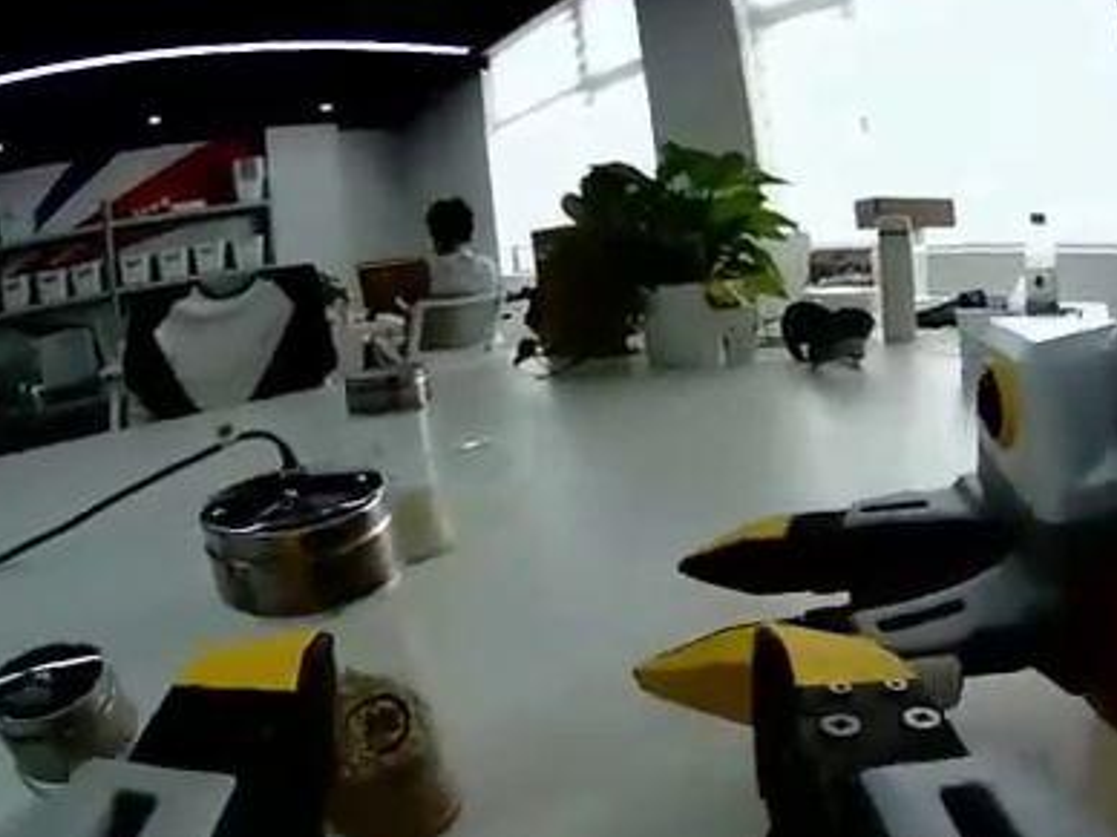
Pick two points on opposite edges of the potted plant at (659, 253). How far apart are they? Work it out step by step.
Actual size ≈ 35.7 cm
Edge pixels: (569, 244), (775, 265)
Size in the image = √((775 - 569)² + (265 - 244)²) = 207 px
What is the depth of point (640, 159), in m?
3.153
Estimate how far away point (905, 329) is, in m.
0.935
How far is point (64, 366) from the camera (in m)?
3.220
